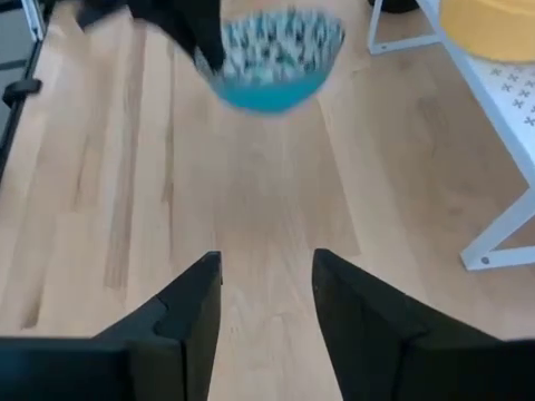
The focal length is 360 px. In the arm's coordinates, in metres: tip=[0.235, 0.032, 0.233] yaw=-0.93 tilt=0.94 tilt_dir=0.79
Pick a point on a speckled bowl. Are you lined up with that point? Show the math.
Speckled bowl: pixel (283, 43)
Where the gripper would land if it went straight down: (295, 371)
Gap right in the picture ≈ 0.016 m, after correcting for the viewing angle (in raw pixels, the point is left of the landing spot)
Gap up in the picture ≈ 0.226 m
Picture right, in the arm's axes = (cos(yaw), sin(yaw)) = (cos(-0.93), sin(-0.93)) = (0.598, -0.802)
Picture up, in the arm's axes = (-sin(yaw), cos(yaw)) = (0.802, 0.598)
Move = gap right × picture right + gap up × picture up = 0.016 × (0.598, -0.802) + 0.226 × (0.802, 0.598) = (0.191, 0.122) m
Target = tip + move = (0.235, 0.032) + (0.191, 0.122) = (0.426, 0.154) m
Length of the move = √(0.191² + 0.122²) = 0.227 m
Lined up (within 0.02 m)? 0.227 ≥ 0.02, so no
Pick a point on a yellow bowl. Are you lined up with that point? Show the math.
Yellow bowl: pixel (506, 32)
Where the gripper would land if it went straight down: (295, 371)
Gap right in the picture ≈ 0.159 m
Gap up in the picture ≈ 0.177 m
Picture right, in the arm's axes = (cos(yaw), sin(yaw)) = (cos(-0.93), sin(-0.93)) = (0.598, -0.802)
Picture up, in the arm's axes = (-sin(yaw), cos(yaw)) = (0.802, 0.598)
Move = gap right × picture right + gap up × picture up = 0.159 × (0.598, -0.802) + 0.177 × (0.802, 0.598) = (0.237, -0.022) m
Target = tip + move = (0.235, 0.032) + (0.237, -0.022) = (0.472, 0.010) m
Length of the move = √(0.237² + (-0.022)²) = 0.238 m
Lined up (within 0.02 m)? 0.238 ≥ 0.02, so no
